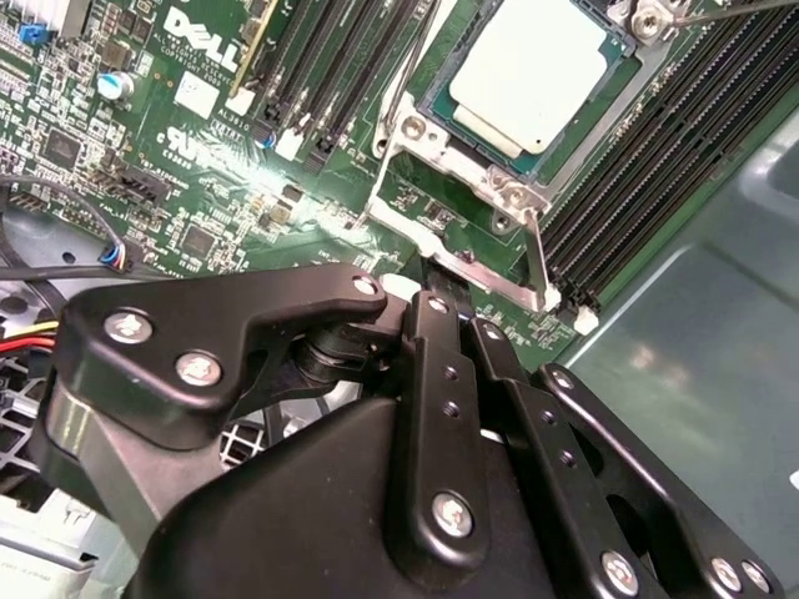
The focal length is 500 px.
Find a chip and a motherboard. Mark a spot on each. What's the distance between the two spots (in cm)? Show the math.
Chip: at (63, 150), depth ≈ 18.5 cm
Motherboard: at (522, 144), depth ≈ 17.5 cm
Difference across the image ≈ 17.1 cm
Depth difference = 18.5 - 17.5 = 1.0 cm
Straight-line distance = √(difference across the image² + depth difference²) = √(17.1² + 1.0²) = 17.1 cm
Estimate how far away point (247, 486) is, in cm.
6.2
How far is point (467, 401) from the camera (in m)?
0.09
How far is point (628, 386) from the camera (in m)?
0.19
